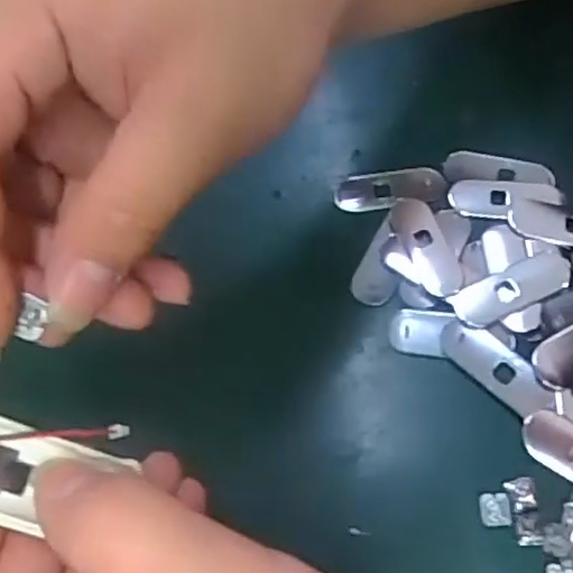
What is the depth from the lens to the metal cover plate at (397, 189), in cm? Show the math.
Opposite edges: (334, 193), (447, 186)
Real span across the line of sight ~ 5.2 cm
Span in pixels = sqrt((447 - 334)**2 + (193 - 186)**2) = 113 px
Focal length ~ 710 px
Depth = focal length * real span / span in pixels = 710 * 5.2 / 113 = 32.7 cm
